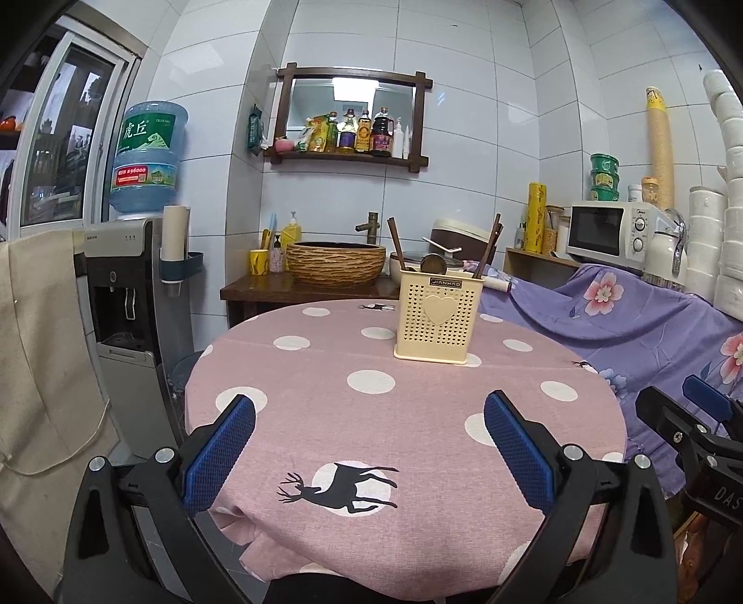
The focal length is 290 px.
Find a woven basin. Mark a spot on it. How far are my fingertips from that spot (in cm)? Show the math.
Where the fingertips would meet: pixel (370, 386), depth ≈ 13.1 cm
Woven basin: pixel (323, 263), depth ≈ 92.3 cm
Forward = object depth - fingertip depth = 92.3 - 13.1 = 79.2 cm
Right of the fingertips ≈ -15.5 cm
Down from the fingertips ≈ -19.7 cm
Distance = √(forward² + right² + down²) = √(79.2² + (-15.5)² + (-19.7)²) = 83.1 cm
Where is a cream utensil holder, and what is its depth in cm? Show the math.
Position in the image: (437, 305)
Opposite edges: (400, 312), (474, 319)
Size in pixels = √((474 - 400)² + (319 - 312)²) = 74 px
Actual size ≈ 12.7 cm
Distance from the camera = focal length · actual size / size in pixels = 290 · 12.7 / 74 = 49.8 cm
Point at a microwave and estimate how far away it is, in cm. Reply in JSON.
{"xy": [604, 229], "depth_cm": 79.5}
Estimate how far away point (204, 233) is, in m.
0.876
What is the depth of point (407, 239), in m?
1.353
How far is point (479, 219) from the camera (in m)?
1.352
